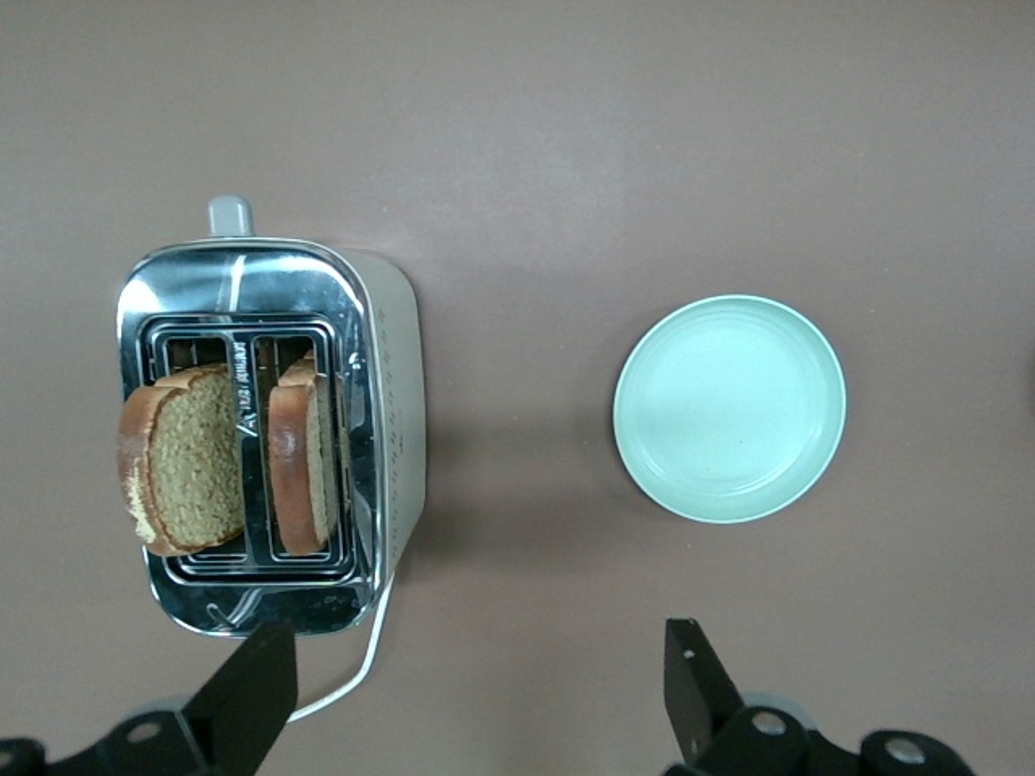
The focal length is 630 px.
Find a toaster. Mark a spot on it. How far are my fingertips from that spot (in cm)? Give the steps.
Where the fingertips would meet: pixel (483, 631), depth: about 16.4 cm
Toaster: pixel (249, 303), depth: about 35.7 cm
Forward = object depth - fingertip depth = 35.7 - 16.4 = 19.3 cm
Right of the fingertips: about -14.6 cm
Down from the fingertips: about -11.5 cm
Distance = sqrt(forward^2 + right^2 + down^2) = sqrt(19.3^2 + (-14.6)^2 + (-11.5)^2) = 26.8 cm
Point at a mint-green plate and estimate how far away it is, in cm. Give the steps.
Position in the image: (731, 403)
Opposite edges: (613, 409), (844, 409)
Size in pixels = 844 - 613 = 231 px
Actual size: about 19.9 cm
Depth = focal length * actual size / size in pixels = 630 * 19.9 / 231 = 54.3 cm
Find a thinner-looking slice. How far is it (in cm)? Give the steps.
Position in the image: (178, 437)
Opposite edges: (169, 376), (188, 553)
Size in pixels = sqrt((188 - 169)^2 + (553 - 376)^2) = 178 px
Actual size: about 10.2 cm
Depth = focal length * actual size / size in pixels = 630 * 10.2 / 178 = 36.1 cm
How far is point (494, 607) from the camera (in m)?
0.588
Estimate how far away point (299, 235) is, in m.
0.529
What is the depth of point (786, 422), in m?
0.551
